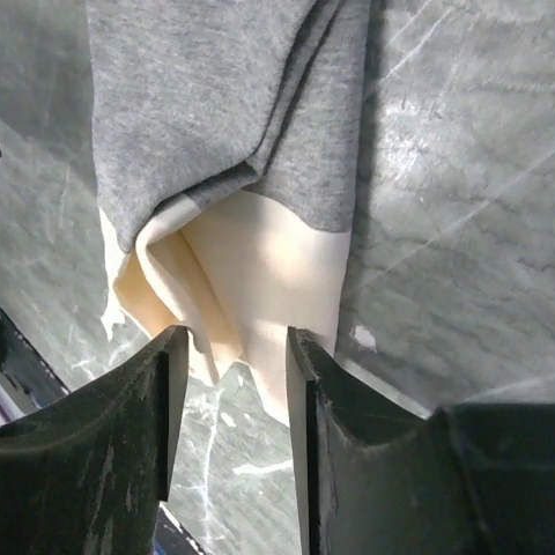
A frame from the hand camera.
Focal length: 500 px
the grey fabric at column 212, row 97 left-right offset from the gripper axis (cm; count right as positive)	-0.6
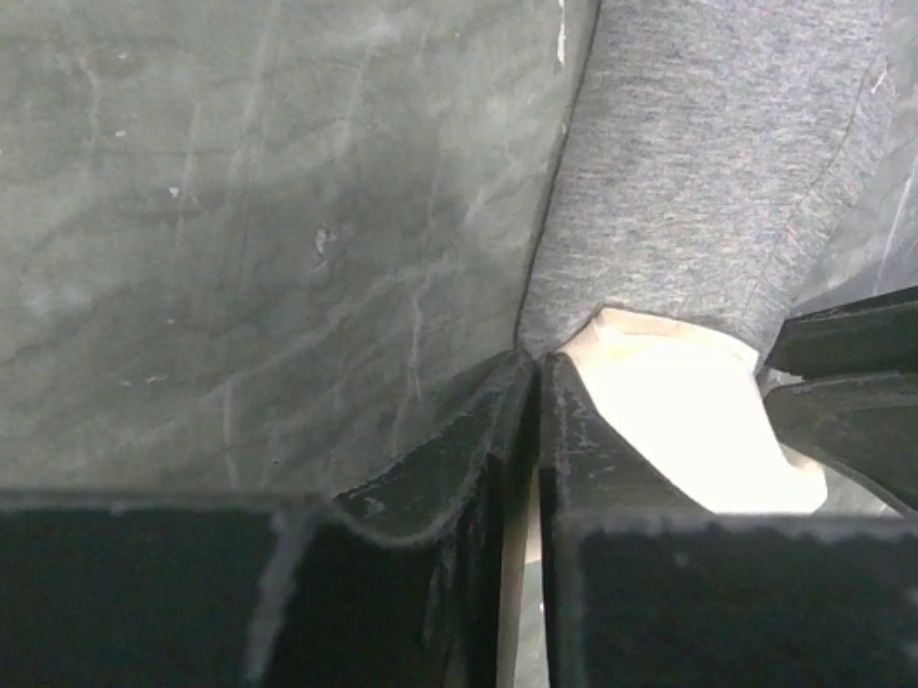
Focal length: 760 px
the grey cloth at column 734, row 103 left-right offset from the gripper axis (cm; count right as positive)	4.1
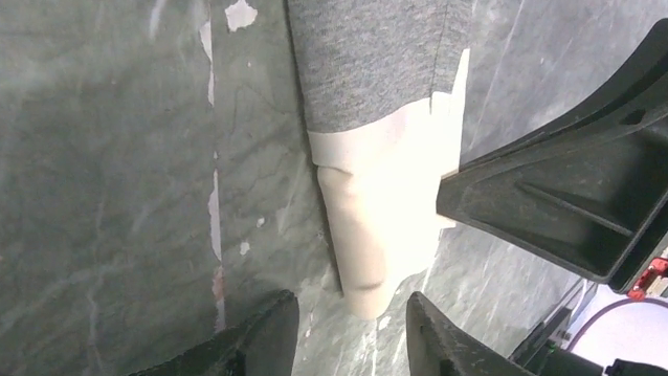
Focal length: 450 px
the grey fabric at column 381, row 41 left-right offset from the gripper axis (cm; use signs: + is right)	1.0
